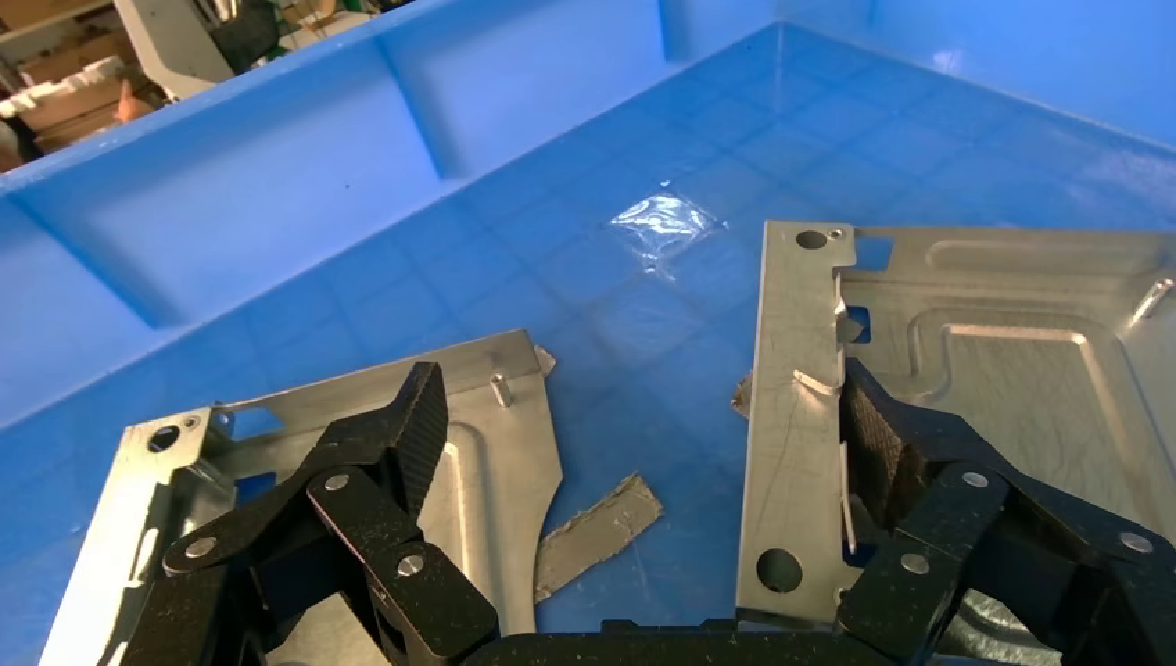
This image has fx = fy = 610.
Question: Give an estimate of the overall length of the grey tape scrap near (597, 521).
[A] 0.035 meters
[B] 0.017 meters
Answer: A

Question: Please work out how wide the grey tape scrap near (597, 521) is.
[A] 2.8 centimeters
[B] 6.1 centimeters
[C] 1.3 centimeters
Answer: C

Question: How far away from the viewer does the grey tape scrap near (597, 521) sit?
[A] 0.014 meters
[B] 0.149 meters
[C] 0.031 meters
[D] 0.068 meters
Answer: B

